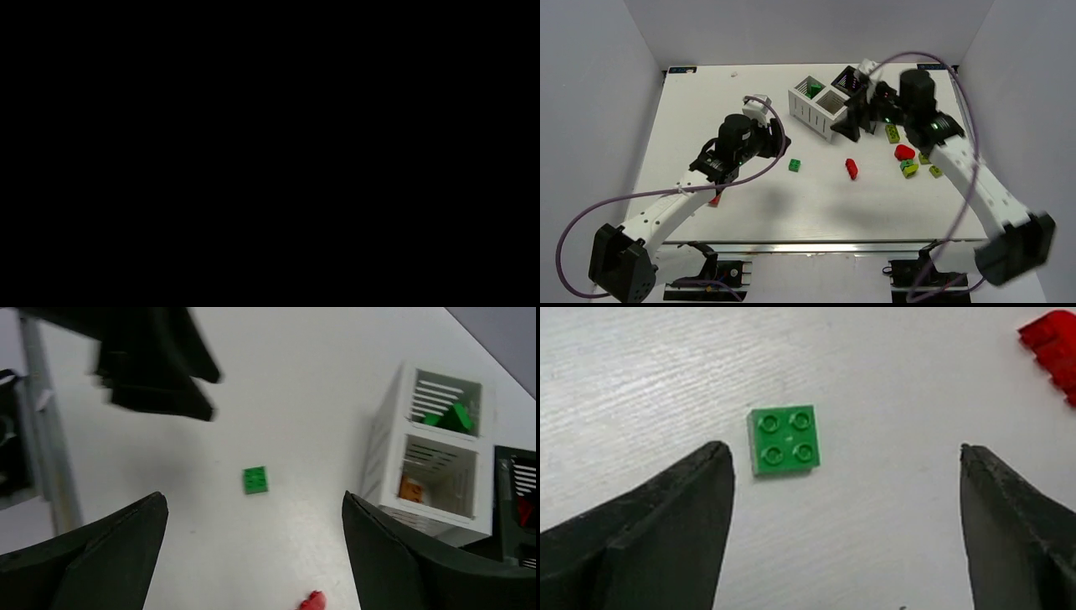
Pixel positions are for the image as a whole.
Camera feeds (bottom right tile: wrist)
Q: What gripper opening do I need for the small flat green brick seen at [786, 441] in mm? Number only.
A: 34
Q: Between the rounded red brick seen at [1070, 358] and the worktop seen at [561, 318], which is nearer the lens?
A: worktop
